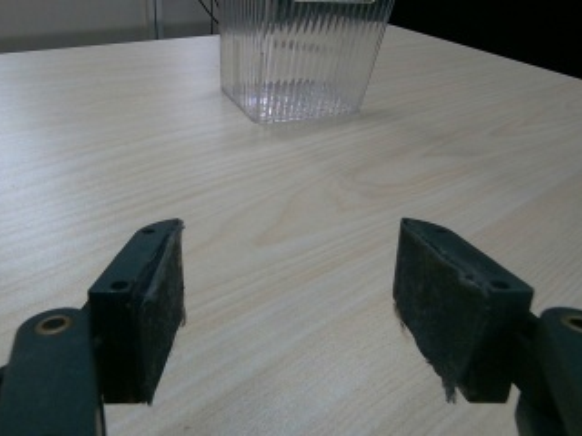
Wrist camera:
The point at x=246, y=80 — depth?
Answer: 29.4 cm
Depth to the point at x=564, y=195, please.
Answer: 28.0 cm
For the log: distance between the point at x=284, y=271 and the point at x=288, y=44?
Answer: 16.7 cm
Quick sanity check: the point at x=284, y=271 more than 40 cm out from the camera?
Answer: no
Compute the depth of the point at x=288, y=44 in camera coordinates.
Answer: 26.8 cm
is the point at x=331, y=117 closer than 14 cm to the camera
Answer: no
